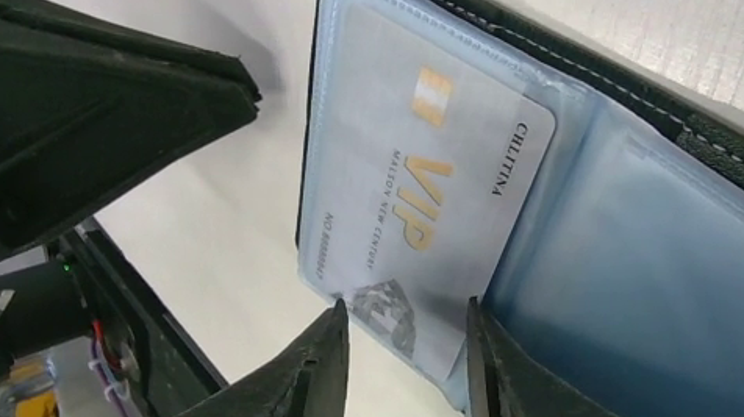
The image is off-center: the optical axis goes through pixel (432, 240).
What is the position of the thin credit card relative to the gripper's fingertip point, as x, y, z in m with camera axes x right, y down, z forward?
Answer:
0.006, -0.040, -0.011
